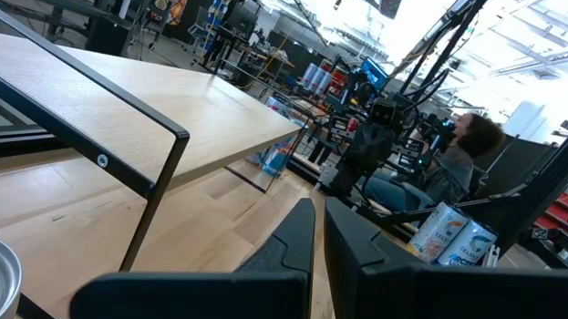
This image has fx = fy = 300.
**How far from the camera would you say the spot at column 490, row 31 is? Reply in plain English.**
The camera is 3.79 metres from the spot at column 490, row 31.

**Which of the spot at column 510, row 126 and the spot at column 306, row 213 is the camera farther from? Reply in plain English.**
Looks like the spot at column 510, row 126.

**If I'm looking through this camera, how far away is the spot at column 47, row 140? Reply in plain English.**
0.38 metres.

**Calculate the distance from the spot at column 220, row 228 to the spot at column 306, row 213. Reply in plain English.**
Straight line: 0.35 metres.

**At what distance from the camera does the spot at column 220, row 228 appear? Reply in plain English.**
0.41 metres or so.

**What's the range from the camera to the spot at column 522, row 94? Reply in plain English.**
That's 3.98 metres.

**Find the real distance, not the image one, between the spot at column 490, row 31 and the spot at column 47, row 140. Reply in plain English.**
Around 4.83 metres.

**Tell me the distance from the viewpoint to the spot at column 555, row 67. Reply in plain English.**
Maybe 3.65 metres.

